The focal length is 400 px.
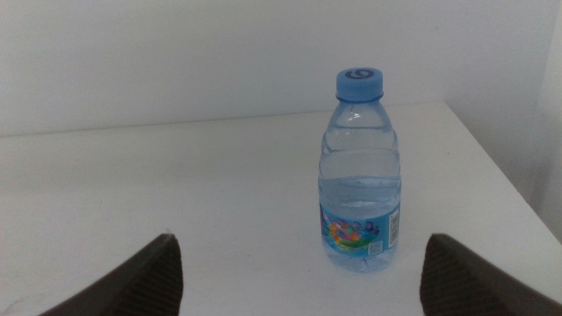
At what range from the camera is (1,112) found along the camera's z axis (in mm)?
657

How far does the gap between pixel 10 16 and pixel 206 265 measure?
49.3 centimetres

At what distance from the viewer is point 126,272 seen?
0.298ft

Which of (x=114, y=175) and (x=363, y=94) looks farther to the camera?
(x=114, y=175)

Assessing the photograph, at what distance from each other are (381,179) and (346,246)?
2.48 inches

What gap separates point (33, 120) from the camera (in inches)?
26.12

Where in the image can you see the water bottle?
[360, 183]

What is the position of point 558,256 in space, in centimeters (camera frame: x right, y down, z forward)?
(22.7, 8.2, 32.6)

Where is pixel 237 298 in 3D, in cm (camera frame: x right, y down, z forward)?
(-3.5, 11.5, 32.5)

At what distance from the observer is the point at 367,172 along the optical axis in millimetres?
283

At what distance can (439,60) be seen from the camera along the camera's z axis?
23.16 inches

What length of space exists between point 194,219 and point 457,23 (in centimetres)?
44.6

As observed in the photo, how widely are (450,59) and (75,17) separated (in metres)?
0.546

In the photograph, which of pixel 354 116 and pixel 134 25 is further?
pixel 134 25

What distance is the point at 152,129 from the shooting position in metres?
0.629

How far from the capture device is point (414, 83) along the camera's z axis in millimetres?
609

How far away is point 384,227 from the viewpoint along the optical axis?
30.2cm

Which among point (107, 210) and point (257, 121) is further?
point (257, 121)
